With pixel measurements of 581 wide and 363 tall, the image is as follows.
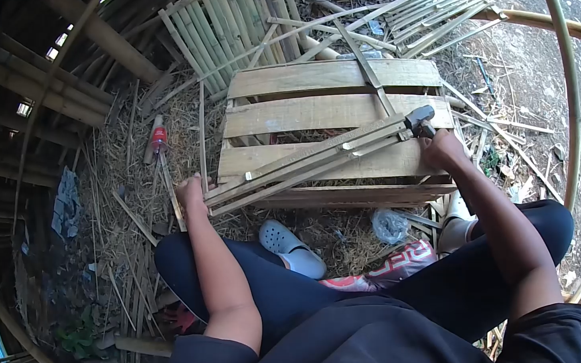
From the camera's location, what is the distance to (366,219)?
0.833 metres

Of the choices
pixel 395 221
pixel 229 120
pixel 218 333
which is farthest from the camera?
pixel 395 221

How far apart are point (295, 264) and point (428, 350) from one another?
54.9 centimetres

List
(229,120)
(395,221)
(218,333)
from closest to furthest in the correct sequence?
(218,333) < (229,120) < (395,221)

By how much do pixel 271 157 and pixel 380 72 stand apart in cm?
36.4

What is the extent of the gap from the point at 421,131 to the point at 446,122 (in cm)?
9.7

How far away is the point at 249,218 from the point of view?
937 millimetres

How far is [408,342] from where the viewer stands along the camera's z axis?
226 millimetres

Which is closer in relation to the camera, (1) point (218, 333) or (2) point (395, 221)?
(1) point (218, 333)

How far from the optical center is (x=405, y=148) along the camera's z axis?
51.4 centimetres

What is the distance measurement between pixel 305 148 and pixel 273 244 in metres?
0.411

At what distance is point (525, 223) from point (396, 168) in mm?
313

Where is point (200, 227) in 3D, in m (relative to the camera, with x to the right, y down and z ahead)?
(-0.192, 0.096, 0.492)

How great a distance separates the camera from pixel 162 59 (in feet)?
3.951

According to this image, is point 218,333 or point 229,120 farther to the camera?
point 229,120

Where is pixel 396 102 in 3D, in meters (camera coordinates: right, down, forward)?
(0.261, -0.201, 0.553)

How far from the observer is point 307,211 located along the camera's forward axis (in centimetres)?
91.3

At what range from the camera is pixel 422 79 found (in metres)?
0.544

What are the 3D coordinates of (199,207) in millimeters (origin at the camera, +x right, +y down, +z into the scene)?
(-209, 58, 534)

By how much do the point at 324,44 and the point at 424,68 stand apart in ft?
1.710

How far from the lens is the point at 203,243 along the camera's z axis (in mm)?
466

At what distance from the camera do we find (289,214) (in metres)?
0.900
